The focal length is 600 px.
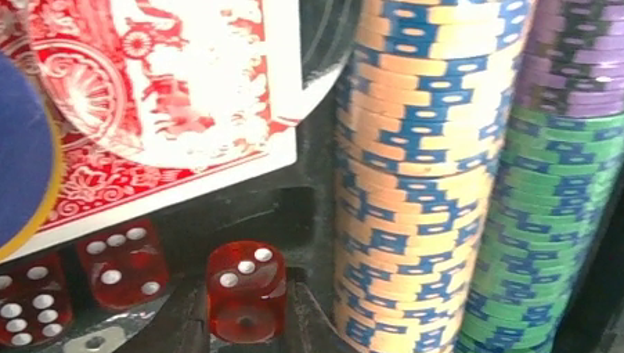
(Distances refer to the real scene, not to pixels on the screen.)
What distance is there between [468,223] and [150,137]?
0.252 feet

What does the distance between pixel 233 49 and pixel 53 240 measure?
0.05 metres

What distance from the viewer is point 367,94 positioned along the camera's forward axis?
123 mm

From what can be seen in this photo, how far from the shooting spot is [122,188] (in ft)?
0.38

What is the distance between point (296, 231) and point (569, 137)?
0.07m

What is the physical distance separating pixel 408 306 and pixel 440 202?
0.115 feet

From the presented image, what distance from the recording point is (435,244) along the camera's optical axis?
0.14 metres

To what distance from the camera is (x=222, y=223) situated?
14.9 cm

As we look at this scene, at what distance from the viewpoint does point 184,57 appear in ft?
0.34

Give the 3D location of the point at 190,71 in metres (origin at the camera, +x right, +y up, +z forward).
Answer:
(-0.022, 0.018, 0.106)

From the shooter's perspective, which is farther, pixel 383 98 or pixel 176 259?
pixel 176 259

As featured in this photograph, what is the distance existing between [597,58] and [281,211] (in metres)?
0.08

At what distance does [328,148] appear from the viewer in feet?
0.46

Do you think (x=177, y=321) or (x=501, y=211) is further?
(x=501, y=211)

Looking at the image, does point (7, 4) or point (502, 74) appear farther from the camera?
point (502, 74)

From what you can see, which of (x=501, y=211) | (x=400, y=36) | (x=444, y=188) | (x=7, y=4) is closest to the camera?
(x=7, y=4)

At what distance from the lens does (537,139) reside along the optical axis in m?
0.15

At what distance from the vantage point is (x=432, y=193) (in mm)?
132

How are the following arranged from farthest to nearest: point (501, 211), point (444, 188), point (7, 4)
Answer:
point (501, 211), point (444, 188), point (7, 4)

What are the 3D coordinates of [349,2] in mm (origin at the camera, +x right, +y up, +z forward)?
(6, 31, 112)

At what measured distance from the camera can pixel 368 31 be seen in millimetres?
115

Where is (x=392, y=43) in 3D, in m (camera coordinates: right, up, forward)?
(0.014, 0.024, 0.113)

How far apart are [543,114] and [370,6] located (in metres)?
0.06
